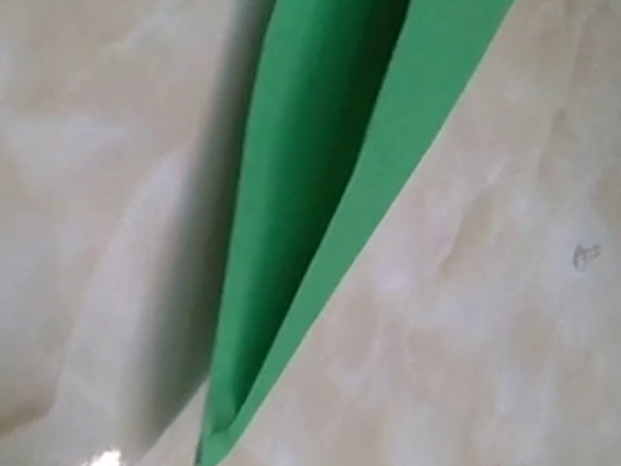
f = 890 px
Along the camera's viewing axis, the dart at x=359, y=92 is 5 in out.
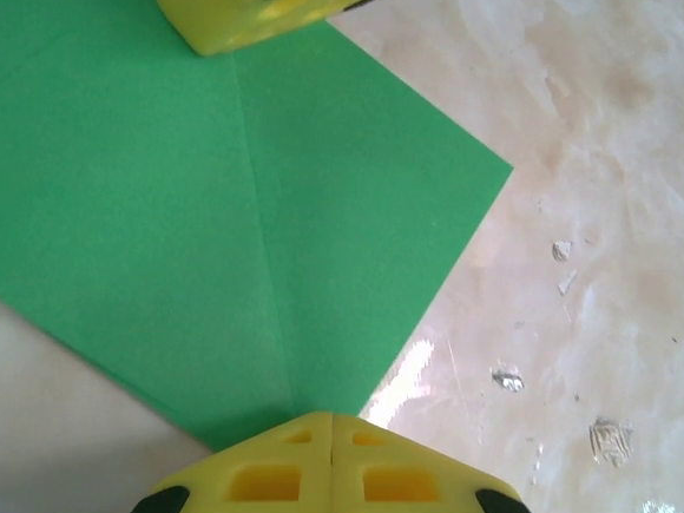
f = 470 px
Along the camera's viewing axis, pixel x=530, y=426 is 5 in out.
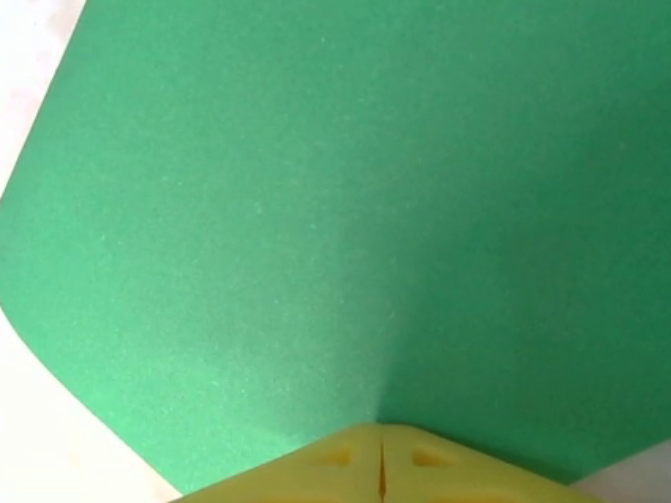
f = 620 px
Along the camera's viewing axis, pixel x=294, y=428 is 4 in out.
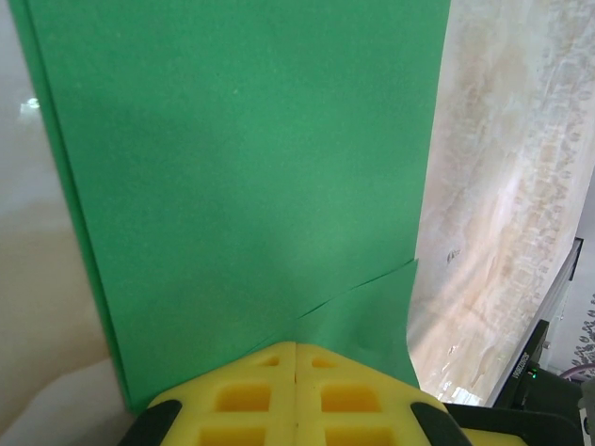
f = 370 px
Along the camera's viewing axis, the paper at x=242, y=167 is 3 in out.
